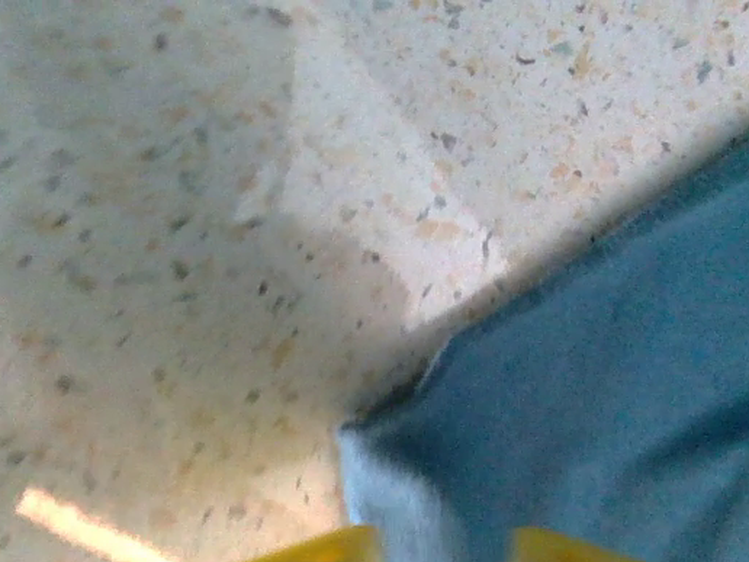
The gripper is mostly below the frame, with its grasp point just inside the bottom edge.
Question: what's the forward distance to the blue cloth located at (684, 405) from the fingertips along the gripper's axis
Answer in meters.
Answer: Something like 0.046 m.

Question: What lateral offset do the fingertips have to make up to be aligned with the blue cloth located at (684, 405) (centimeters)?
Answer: Approximately 5.6 cm to the right.

